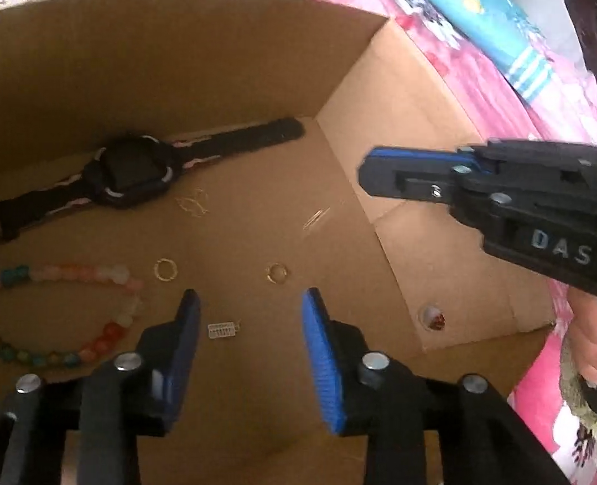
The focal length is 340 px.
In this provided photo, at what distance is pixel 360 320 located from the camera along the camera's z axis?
0.23 m

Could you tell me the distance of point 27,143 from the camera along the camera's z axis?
13.9cm

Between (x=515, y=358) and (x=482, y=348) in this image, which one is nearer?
(x=515, y=358)

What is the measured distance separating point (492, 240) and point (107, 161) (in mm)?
191

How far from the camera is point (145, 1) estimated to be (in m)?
0.11

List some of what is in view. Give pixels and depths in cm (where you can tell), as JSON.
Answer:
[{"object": "cardboard box", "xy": [95, 46], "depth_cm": 11.5}, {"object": "bead bracelet", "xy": [51, 312]}, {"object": "small silver charm", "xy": [223, 331], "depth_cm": 18.4}, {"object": "black watch", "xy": [134, 179], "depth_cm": 17.4}]

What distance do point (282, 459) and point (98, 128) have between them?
21.5 cm

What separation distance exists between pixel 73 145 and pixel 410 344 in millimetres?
269

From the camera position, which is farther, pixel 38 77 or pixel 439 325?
pixel 439 325

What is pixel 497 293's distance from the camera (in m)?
0.18

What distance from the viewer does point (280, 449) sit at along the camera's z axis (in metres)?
0.17

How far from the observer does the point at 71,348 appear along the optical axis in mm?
141

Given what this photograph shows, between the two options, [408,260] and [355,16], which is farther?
[408,260]

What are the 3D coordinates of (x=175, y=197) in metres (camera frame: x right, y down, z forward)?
(-0.075, -0.027, 0.196)

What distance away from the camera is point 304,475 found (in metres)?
0.13

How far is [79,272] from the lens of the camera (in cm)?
15.4

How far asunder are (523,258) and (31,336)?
210 millimetres

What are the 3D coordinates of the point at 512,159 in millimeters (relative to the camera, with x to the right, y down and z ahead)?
(101, -35, 132)
